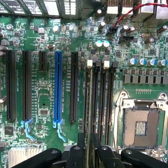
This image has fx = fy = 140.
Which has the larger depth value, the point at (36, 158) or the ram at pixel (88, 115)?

ram at pixel (88, 115)

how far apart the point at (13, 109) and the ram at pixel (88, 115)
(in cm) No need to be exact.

10

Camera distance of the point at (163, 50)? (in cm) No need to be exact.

19

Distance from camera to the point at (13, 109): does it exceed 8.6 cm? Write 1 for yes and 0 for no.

1

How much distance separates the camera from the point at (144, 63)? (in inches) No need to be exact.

7

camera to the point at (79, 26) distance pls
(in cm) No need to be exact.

18

